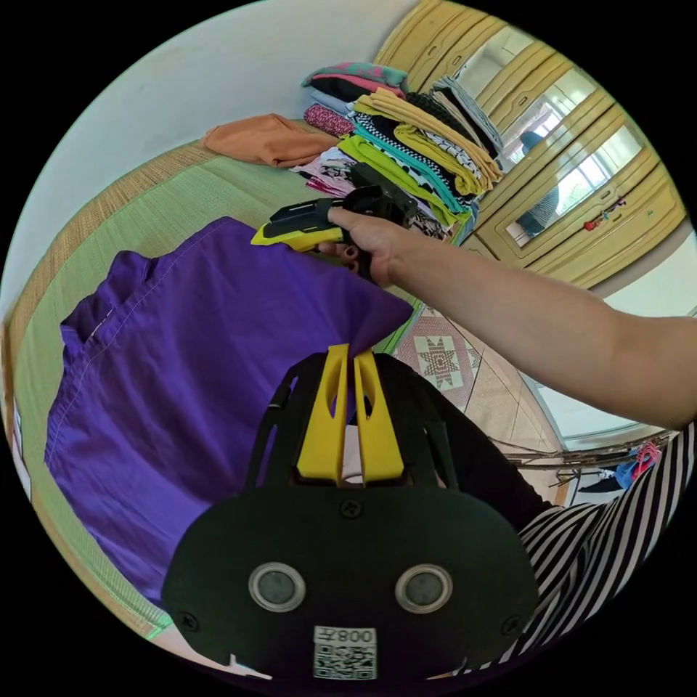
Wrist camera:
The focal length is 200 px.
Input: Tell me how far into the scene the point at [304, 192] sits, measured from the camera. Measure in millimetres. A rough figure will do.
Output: 637
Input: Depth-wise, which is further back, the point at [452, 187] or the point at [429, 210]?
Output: point at [429, 210]
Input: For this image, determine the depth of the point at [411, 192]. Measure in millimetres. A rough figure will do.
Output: 599
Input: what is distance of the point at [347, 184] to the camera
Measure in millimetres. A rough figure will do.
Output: 663
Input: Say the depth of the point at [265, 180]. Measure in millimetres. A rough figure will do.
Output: 589
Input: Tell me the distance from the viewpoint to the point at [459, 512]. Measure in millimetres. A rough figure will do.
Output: 44
